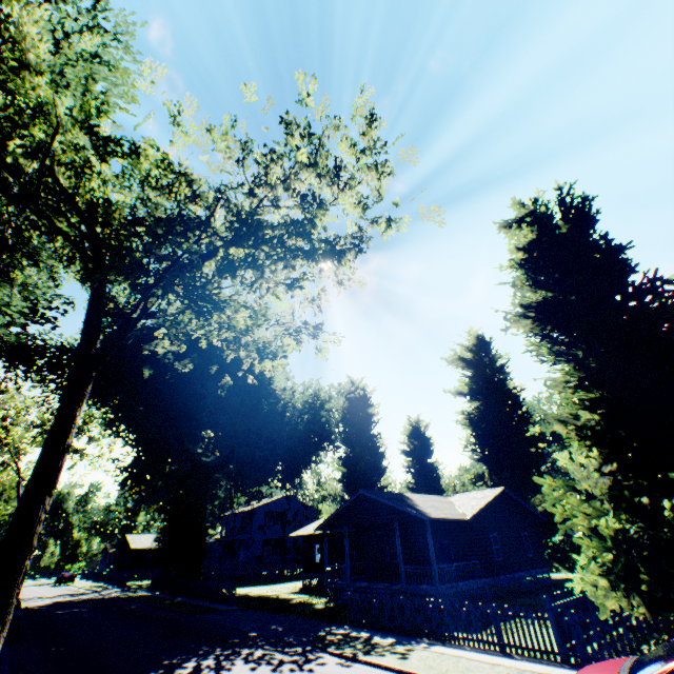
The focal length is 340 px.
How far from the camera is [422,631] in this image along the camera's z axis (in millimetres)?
13250

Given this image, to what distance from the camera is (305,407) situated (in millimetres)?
35531

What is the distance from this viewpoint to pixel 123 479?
39719 mm

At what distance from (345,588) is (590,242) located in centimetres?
2555

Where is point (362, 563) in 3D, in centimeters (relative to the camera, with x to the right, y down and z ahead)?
(223, 1966, 2919)

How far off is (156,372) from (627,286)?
35.9 meters

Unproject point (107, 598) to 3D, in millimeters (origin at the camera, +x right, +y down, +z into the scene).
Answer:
(-21495, 24559, 31625)

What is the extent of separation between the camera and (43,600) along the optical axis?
106 ft

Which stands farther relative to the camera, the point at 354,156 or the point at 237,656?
the point at 237,656

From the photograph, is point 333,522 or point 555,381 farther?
point 333,522

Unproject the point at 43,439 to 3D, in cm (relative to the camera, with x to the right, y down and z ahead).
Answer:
(-3495, 1224, 4016)

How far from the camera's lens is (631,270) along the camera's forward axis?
11.8 meters

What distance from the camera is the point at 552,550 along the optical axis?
3052cm

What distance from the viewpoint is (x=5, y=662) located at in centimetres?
1294

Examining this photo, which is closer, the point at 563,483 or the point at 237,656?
the point at 563,483

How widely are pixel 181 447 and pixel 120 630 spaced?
17.5 metres

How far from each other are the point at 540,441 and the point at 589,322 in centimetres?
2569

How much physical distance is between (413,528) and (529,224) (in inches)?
922

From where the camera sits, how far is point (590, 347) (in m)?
10.7

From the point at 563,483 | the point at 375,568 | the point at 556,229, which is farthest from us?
the point at 375,568

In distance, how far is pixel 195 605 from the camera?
2416 cm

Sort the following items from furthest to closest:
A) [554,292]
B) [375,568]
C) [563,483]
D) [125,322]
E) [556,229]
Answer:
[375,568] → [556,229] → [554,292] → [563,483] → [125,322]

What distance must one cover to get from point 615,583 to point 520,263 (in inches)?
422
